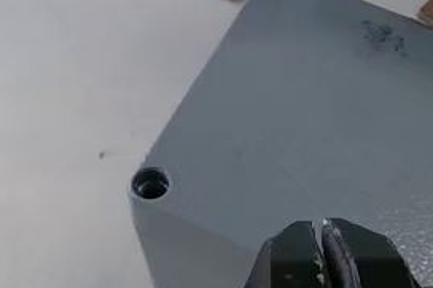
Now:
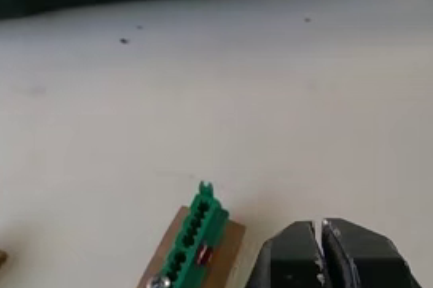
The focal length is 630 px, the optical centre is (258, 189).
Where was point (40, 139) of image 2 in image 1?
out of view
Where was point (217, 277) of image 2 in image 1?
out of view
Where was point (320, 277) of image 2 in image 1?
on the gripper
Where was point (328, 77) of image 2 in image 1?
out of view
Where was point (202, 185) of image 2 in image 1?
out of view
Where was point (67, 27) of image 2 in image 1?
out of view
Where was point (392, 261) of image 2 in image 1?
on the gripper
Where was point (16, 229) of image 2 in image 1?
out of view
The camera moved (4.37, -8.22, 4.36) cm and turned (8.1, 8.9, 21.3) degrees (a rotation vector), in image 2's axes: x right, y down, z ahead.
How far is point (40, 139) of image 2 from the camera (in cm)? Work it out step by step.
Match in image 1: out of view, so can't triangulate
Estimated depth ~ 24.8 cm
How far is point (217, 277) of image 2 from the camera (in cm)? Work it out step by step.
Match in image 1: out of view, so can't triangulate
Estimated depth ~ 20.6 cm
